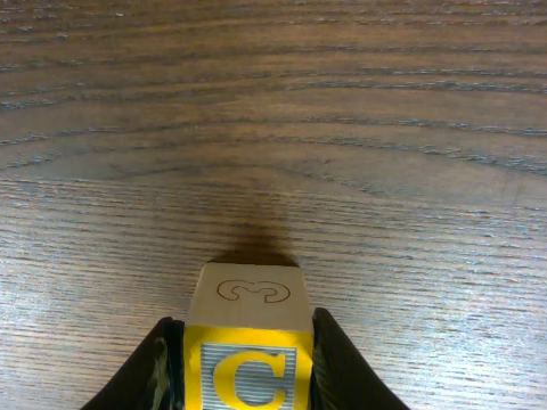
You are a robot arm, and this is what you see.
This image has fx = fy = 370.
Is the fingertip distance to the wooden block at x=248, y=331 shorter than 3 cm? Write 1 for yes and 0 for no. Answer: 1
